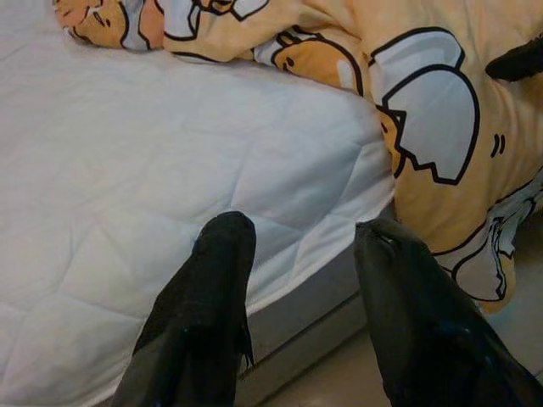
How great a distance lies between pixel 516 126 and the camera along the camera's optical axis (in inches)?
14.14

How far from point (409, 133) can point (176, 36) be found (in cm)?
33.8

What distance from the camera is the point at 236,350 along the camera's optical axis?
2.93 inches

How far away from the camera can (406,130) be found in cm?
34.4

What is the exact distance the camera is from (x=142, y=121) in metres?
0.45

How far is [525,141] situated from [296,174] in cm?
24.8

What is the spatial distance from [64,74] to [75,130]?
15.8 cm

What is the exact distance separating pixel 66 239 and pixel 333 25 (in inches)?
15.16

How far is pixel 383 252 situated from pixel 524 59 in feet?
1.21

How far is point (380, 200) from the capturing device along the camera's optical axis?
1.288ft

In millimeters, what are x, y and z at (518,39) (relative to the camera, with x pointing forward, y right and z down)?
(381, 276, -185)

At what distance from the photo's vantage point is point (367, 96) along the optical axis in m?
0.37

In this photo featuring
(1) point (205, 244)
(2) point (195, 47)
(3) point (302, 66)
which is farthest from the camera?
(2) point (195, 47)

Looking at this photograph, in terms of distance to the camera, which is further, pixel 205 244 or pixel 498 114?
pixel 498 114

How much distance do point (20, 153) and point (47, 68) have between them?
0.20m

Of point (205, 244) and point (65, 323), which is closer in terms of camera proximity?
point (205, 244)

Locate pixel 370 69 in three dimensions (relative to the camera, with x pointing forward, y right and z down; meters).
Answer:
(0.355, 0.102, -0.141)

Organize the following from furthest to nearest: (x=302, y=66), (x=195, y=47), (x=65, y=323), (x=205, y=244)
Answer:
(x=195, y=47), (x=302, y=66), (x=65, y=323), (x=205, y=244)

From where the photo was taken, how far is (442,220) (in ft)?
1.29

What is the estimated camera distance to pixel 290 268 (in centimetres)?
39.1

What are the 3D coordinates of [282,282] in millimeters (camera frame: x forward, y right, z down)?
(391, 11, 90)

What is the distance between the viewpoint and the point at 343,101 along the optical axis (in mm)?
383

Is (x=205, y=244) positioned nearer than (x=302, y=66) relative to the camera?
Yes
